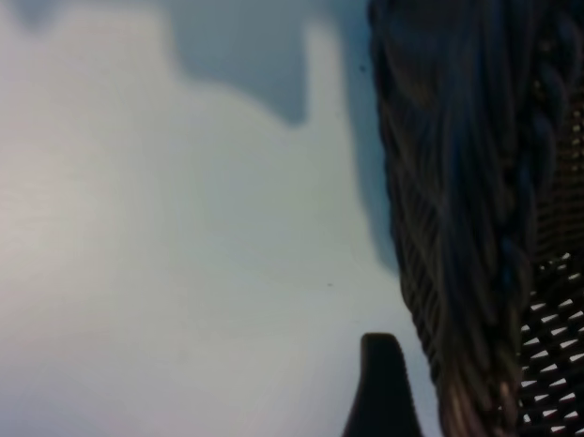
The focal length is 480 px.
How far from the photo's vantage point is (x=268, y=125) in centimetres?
17.0

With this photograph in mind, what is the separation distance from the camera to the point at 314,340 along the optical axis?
22.5 centimetres

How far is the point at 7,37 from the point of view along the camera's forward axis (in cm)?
13.7

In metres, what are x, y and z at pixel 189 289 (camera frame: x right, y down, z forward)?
(-0.040, 0.028, 0.192)

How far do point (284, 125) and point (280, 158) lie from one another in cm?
1.2

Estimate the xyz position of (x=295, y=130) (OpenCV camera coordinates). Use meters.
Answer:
(0.001, -0.032, 0.175)

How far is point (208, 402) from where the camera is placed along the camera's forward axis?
0.22 meters

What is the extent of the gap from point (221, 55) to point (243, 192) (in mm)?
49

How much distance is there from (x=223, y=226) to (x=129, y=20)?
0.08 metres

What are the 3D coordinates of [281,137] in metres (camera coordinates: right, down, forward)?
(-0.004, -0.029, 0.174)

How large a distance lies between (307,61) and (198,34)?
0.122ft

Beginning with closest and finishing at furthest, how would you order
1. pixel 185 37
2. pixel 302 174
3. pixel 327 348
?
pixel 185 37, pixel 302 174, pixel 327 348

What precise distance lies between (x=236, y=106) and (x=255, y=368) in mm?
120

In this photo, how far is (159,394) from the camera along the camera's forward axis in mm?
211

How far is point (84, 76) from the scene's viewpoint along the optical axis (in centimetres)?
14.7

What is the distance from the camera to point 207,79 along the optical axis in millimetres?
157

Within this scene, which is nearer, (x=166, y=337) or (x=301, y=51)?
(x=301, y=51)

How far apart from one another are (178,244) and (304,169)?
5.5cm

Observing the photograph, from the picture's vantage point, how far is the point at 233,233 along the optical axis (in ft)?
0.61

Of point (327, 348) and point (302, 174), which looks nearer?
point (302, 174)

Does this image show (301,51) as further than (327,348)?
No

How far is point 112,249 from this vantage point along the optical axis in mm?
175

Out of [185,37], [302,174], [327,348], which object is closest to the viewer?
[185,37]
